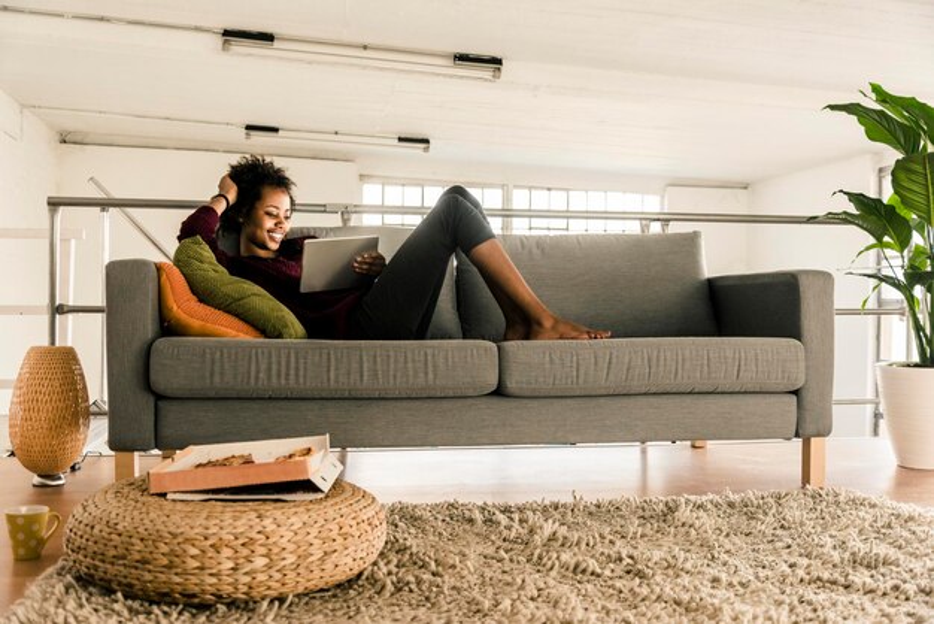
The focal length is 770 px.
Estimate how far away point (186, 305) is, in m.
1.945
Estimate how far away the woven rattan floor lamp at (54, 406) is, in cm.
215.2
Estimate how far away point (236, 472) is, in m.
1.283
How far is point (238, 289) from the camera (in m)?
2.033
